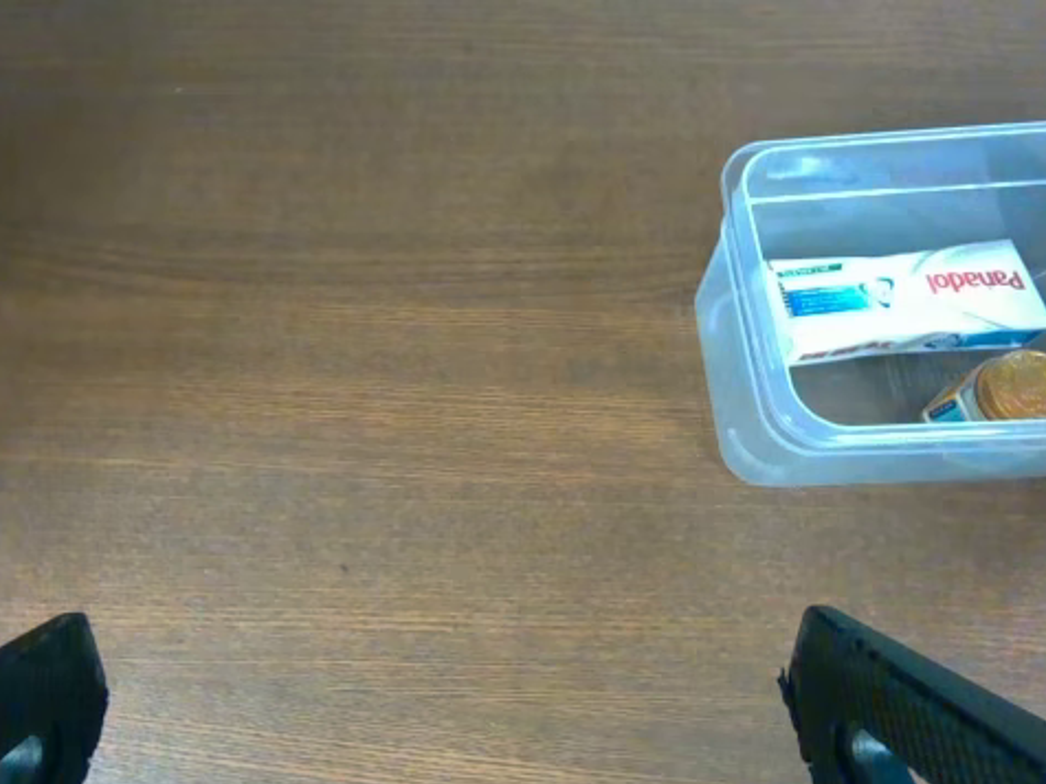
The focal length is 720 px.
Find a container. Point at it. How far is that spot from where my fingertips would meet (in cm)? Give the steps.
Where the fingertips would meet: pixel (446, 649), depth ≈ 9.5 cm
Container: pixel (1044, 185), depth ≈ 31.7 cm
Forward = object depth − fingertip depth = 31.7 − 9.5 = 22.2 cm
Right of the fingertips ≈ 26.7 cm
Down from the fingertips ≈ -12.9 cm
Distance = √(forward² + right² + down²) = √(22.2² + 26.7² + (-12.9)²) = 37.0 cm
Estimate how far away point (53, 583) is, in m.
0.34
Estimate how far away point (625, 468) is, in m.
0.35
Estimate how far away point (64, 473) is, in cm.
36.0
